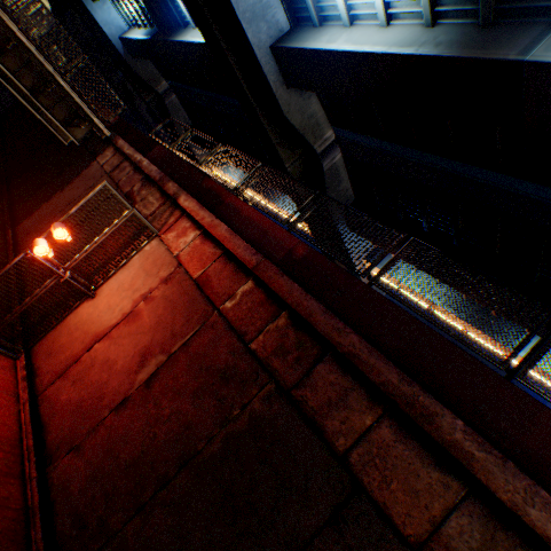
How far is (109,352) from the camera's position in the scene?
8.34 meters

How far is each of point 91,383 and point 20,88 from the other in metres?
15.8

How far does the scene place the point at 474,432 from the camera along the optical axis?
470 cm

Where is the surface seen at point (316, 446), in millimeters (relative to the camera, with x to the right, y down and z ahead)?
(556, 2408, 5491)

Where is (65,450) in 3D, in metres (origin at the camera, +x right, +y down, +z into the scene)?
(-4.21, 3.48, 7.27)

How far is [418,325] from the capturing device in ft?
19.7

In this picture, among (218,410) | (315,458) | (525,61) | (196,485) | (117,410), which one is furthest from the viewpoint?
(525,61)

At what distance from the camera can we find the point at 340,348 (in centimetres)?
591

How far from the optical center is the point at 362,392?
5602mm

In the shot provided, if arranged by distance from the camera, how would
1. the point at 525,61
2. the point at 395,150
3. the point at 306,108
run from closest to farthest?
the point at 525,61, the point at 306,108, the point at 395,150

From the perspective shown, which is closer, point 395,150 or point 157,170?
point 157,170

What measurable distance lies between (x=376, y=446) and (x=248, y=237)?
5.20 m

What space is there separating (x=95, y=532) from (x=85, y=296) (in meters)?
5.65

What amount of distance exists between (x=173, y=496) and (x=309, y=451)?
2.33 m

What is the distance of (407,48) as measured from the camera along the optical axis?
36.0 feet

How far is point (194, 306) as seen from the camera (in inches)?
315

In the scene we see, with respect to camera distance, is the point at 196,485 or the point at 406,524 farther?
the point at 196,485

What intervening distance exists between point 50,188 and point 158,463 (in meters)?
14.8

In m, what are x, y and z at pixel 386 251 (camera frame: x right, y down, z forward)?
(2.05, -0.48, 7.07)

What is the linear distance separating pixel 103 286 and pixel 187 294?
3.15 meters

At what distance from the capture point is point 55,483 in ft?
22.8

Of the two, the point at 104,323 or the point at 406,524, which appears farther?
the point at 104,323

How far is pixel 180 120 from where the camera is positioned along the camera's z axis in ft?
132
